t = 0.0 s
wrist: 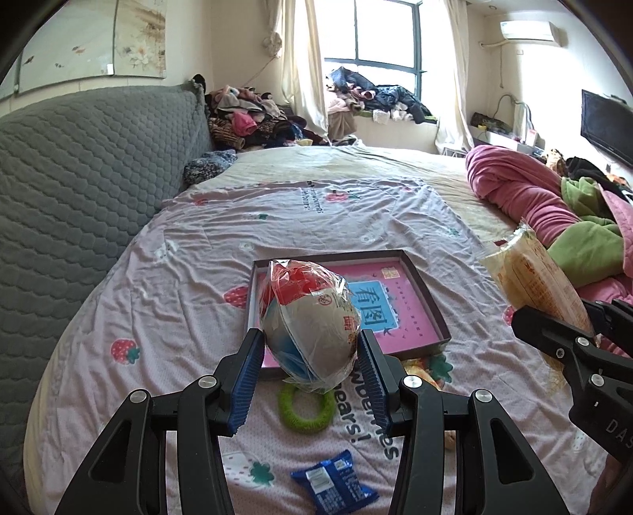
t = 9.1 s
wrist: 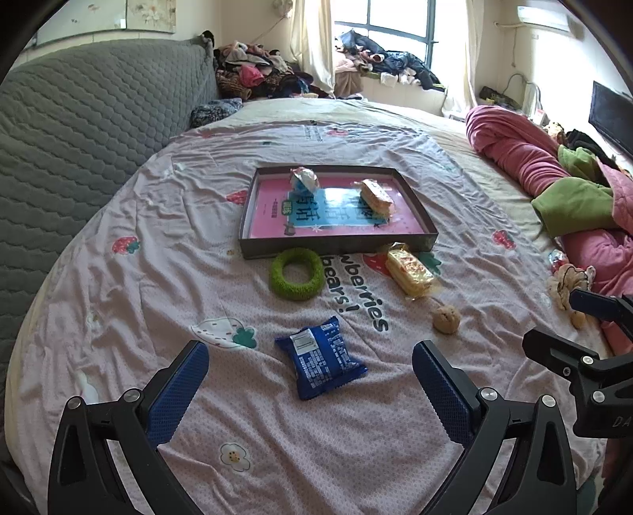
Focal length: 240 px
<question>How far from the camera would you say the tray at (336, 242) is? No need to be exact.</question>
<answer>~345 mm</answer>
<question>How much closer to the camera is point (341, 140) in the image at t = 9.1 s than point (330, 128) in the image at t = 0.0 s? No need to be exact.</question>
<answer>1610 mm</answer>
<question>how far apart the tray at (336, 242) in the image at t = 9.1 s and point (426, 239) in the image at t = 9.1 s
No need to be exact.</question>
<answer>~144 mm</answer>
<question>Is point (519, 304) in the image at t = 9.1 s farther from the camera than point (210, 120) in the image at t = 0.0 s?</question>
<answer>Nope</answer>
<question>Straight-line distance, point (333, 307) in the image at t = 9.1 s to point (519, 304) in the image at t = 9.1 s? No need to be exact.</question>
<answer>~295 mm</answer>
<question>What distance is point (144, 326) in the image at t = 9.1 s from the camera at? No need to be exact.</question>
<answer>~250 mm</answer>
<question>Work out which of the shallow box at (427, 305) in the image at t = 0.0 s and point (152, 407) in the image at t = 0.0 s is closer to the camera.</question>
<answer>Point (152, 407) in the image at t = 0.0 s</answer>
